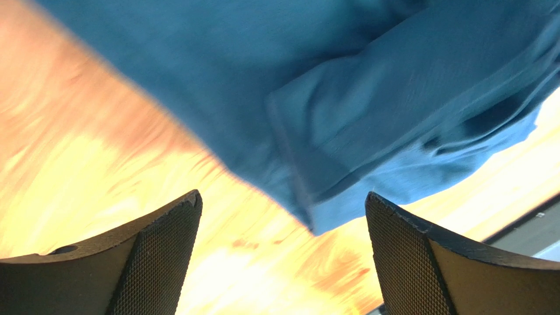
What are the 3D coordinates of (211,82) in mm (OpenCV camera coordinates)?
(-39, -42, 152)

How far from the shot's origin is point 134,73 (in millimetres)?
139

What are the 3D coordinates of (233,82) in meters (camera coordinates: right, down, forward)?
(-0.027, -0.043, 0.155)

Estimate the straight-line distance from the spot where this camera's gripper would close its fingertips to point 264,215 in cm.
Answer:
8.4

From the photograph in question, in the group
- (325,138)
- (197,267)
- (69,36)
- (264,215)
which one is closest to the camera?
(69,36)

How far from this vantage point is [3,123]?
13.8cm

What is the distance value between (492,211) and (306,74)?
299 mm

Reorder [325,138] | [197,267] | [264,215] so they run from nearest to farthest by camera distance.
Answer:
1. [325,138]
2. [264,215]
3. [197,267]

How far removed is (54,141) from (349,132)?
165mm

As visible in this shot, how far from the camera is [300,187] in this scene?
206mm

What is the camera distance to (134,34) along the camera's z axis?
0.129 m

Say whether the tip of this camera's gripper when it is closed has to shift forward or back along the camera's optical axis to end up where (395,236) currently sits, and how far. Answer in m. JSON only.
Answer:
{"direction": "back", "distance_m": 0.043}

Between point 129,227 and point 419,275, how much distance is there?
95mm

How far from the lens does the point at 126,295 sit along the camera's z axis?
0.078 metres

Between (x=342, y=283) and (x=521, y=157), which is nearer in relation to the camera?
(x=521, y=157)

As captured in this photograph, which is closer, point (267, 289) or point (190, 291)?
point (190, 291)

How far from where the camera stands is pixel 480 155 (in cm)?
22.3

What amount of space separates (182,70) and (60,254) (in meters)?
0.102

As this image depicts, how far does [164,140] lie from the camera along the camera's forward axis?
0.166m

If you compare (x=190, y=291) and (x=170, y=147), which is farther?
(x=190, y=291)

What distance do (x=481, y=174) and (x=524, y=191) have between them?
91 millimetres

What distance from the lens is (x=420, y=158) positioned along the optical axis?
0.640 feet

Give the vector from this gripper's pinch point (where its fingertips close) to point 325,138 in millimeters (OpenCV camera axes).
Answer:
(27, -33, 31)

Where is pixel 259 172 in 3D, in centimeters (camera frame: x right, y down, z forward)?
(-1.7, 0.8, 19.7)

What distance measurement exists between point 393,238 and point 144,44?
0.139m

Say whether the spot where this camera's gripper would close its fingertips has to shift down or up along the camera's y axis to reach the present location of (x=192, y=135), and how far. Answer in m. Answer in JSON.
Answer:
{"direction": "up", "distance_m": 0.034}

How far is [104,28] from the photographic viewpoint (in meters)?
0.124
